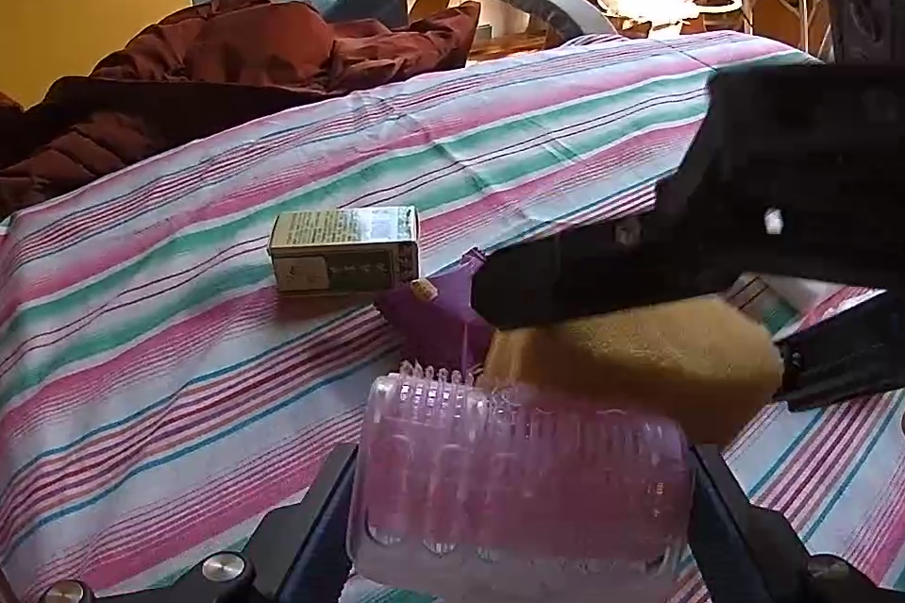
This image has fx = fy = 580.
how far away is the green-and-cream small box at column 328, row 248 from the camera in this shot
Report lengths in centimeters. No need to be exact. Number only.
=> 26
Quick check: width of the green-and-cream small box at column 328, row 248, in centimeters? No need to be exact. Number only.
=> 4
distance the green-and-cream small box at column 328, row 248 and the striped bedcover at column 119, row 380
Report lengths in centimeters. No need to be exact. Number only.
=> 12
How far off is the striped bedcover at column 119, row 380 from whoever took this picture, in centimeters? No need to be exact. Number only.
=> 22
